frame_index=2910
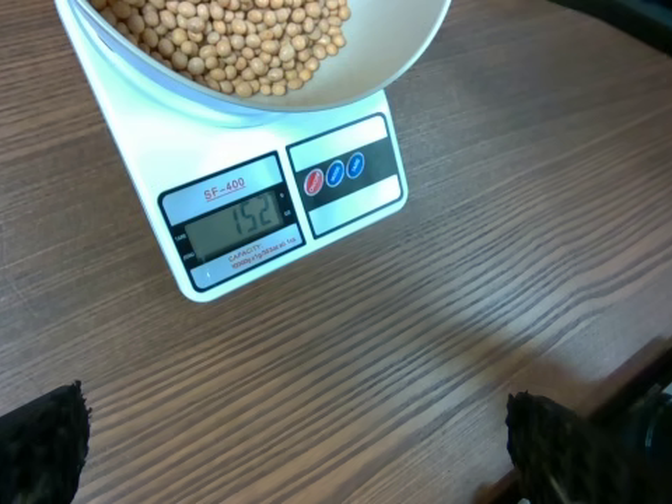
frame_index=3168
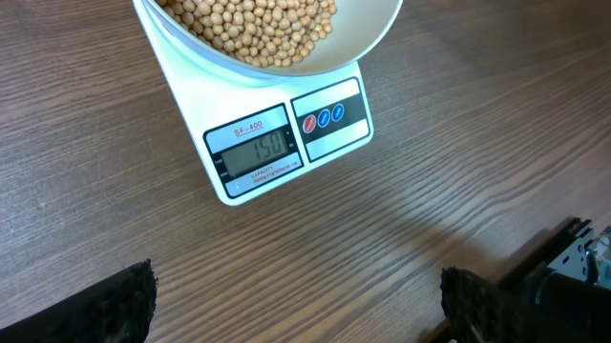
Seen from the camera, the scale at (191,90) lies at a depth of 21.3 cm.
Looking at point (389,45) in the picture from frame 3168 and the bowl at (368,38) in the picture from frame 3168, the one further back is point (389,45) in the picture from frame 3168.
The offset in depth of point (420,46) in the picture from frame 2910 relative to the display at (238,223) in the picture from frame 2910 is -5.6 cm.
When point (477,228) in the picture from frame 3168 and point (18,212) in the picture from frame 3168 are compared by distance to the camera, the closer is point (18,212) in the picture from frame 3168.
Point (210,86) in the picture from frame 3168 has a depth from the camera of 21.8 cm.
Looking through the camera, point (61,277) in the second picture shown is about 20.8 cm away.
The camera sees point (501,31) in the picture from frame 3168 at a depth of 37.6 cm.
